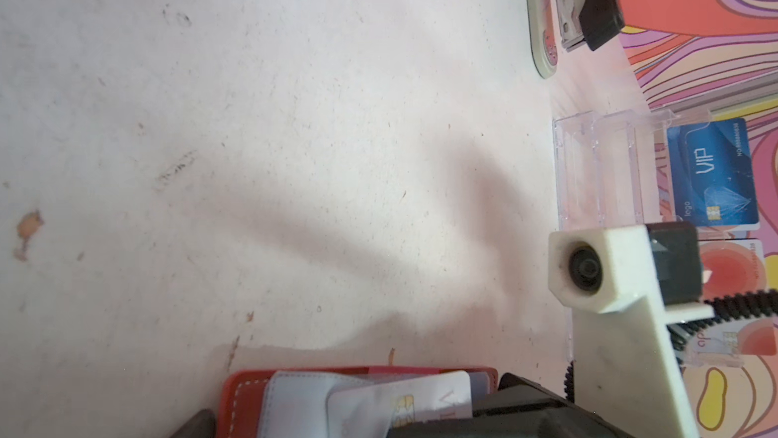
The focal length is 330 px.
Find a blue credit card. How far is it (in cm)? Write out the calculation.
Position in the image: (710, 156)
Edges: (705, 123), (718, 225)
Span in pixels = sqrt((718 - 705)^2 + (225 - 123)^2) = 103 px
Physical span ≈ 8.3 cm
Distance = focal length * physical span / span in pixels = 330 * 8.3 / 103 = 26.6 cm
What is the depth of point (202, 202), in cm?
10.1
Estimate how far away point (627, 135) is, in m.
0.289
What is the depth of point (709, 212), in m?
0.278
